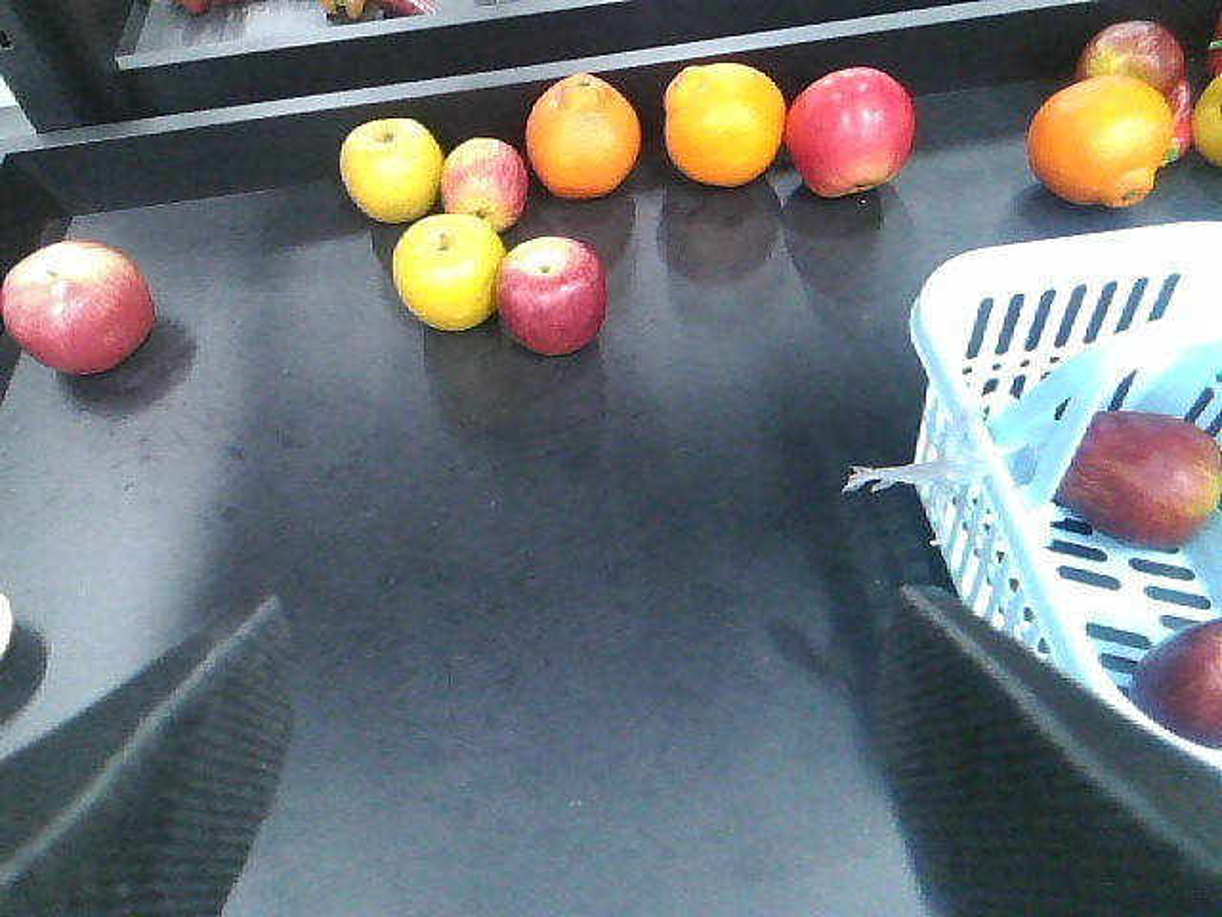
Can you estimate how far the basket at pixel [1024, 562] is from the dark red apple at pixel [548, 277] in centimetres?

34.1 cm

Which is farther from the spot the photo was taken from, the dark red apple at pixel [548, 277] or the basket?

The dark red apple

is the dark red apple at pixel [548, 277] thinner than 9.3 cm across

Yes

